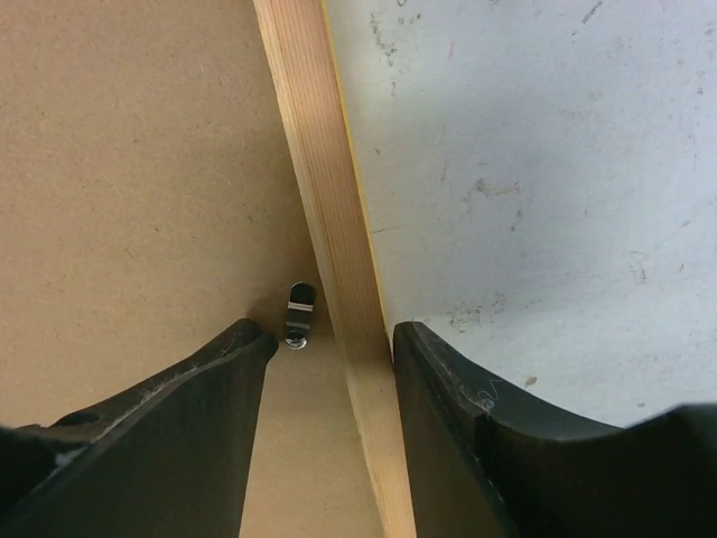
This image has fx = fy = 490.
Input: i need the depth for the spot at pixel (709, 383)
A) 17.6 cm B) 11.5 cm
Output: A
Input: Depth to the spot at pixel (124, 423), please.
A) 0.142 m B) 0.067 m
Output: B
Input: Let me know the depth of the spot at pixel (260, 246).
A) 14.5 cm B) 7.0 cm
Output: A
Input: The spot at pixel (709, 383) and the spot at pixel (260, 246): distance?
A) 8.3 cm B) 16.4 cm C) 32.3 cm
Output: B
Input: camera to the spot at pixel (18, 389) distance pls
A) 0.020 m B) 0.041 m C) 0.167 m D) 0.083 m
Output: C
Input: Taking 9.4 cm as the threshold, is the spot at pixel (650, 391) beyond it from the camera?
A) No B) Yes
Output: B
